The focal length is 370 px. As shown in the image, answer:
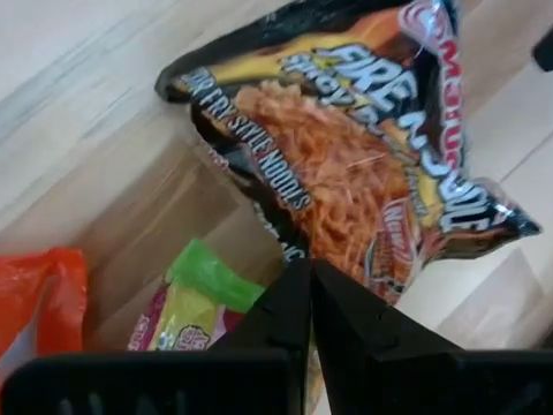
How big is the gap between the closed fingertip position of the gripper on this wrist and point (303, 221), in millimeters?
24

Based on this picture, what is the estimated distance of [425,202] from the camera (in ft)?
0.417

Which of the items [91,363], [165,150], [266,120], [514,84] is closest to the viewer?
[91,363]

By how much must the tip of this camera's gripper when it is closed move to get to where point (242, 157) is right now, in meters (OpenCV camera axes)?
(-0.021, -0.037, 0.018)

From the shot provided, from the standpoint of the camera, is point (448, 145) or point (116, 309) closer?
point (448, 145)

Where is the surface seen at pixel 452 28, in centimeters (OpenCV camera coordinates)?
(6.1, -6.2, 12.8)

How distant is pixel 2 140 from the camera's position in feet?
0.432

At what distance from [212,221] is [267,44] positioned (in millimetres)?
75

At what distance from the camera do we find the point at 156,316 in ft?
0.365

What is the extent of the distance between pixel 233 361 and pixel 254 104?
0.103 meters

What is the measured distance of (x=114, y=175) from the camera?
0.478ft

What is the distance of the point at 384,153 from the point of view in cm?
12.7

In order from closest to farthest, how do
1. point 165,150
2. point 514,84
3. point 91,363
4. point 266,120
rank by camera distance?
point 91,363
point 266,120
point 165,150
point 514,84

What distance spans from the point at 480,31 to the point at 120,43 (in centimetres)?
17.4

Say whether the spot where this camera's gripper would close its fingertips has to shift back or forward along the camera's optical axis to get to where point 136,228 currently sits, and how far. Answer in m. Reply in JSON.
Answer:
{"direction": "forward", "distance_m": 0.042}

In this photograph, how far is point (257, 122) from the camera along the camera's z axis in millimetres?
126

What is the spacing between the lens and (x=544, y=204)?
0.226 m

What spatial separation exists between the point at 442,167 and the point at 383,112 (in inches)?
1.11

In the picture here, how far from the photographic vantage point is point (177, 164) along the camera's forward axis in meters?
0.153

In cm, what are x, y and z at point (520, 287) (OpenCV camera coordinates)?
(15.2, 5.0, 23.1)

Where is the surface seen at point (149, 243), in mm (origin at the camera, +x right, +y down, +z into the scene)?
(-53, 15, 154)

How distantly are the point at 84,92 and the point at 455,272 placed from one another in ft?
0.673

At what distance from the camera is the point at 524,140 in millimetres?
212

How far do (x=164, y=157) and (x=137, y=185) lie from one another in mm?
15

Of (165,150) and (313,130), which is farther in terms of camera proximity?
(165,150)

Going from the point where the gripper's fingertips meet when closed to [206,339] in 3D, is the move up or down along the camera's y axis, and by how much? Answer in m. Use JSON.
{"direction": "down", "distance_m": 0.023}

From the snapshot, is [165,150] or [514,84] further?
[514,84]
